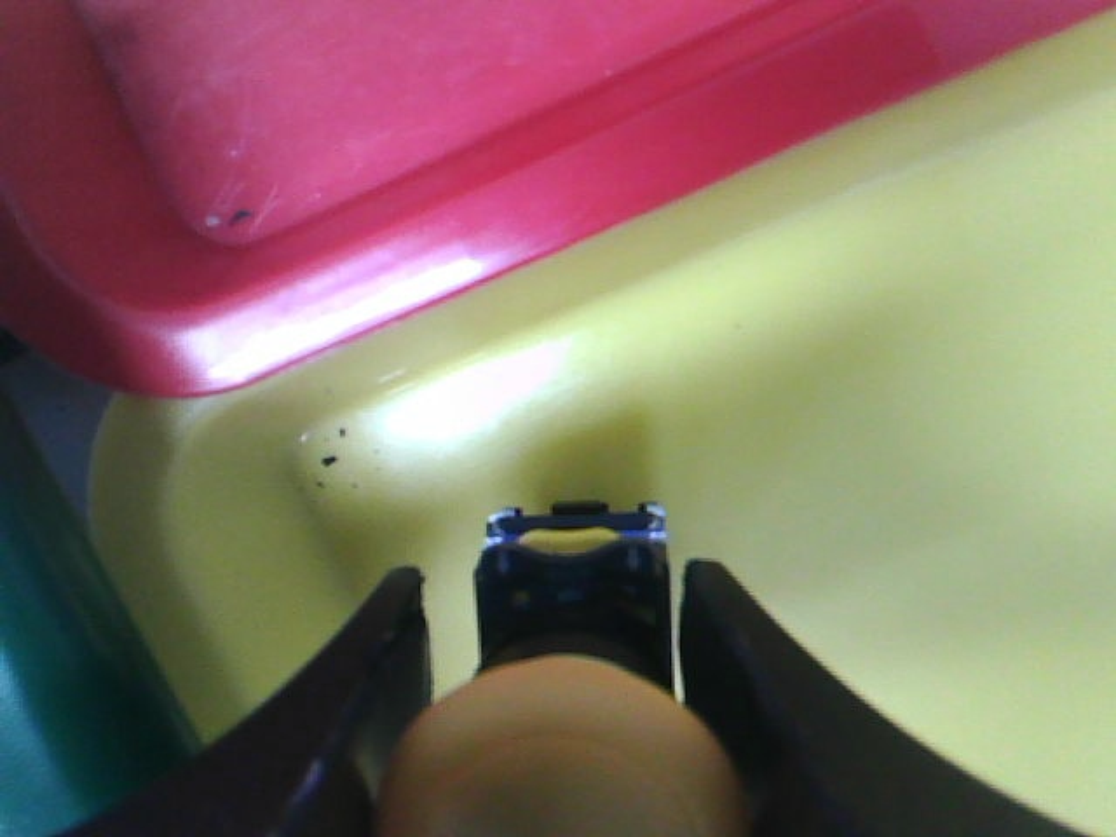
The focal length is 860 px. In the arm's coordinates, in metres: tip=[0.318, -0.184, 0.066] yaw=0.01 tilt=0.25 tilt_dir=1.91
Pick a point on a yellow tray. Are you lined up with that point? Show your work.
Yellow tray: pixel (843, 356)
Where the gripper would land: (574, 634)
Gap right in the picture ≈ 0.047 m
Gap up in the picture ≈ 0.033 m
Picture right, in the arm's axes = (cos(yaw), sin(yaw)) = (cos(0.01), sin(0.01)) = (1.000, 0.010)
Picture up, in the arm's axes = (-sin(yaw), cos(yaw)) = (-0.010, 1.000)
Move = gap right · picture right + gap up · picture up = 0.047 · (1.000, 0.010) + 0.033 · (-0.010, 1.000) = (0.047, 0.033) m
Goal = tip + move = (0.318, -0.184) + (0.047, 0.033) = (0.365, -0.151) m
Distance to move = √(0.047² + 0.033²) = 0.057 m
Lined up (within 0.02 m)? 0.057 ≥ 0.02, so no
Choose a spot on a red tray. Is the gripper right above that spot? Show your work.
Red tray: pixel (421, 149)
Where the gripper would land: (574, 634)
Gap right in the picture ≈ -0.028 m
Gap up in the picture ≈ 0.072 m
Picture right, in the arm's axes = (cos(yaw), sin(yaw)) = (cos(0.01), sin(0.01)) = (1.000, 0.010)
Picture up, in the arm's axes = (-sin(yaw), cos(yaw)) = (-0.010, 1.000)
Move = gap right · picture right + gap up · picture up = -0.028 · (1.000, 0.010) + 0.072 · (-0.010, 1.000) = (-0.029, 0.072) m
Goal = tip + move = (0.318, -0.184) + (-0.029, 0.072) = (0.289, -0.112) m
Distance to move = √((-0.029)² + 0.072²) = 0.078 m
Lined up (within 0.02 m)? 0.078 ≥ 0.02, so no
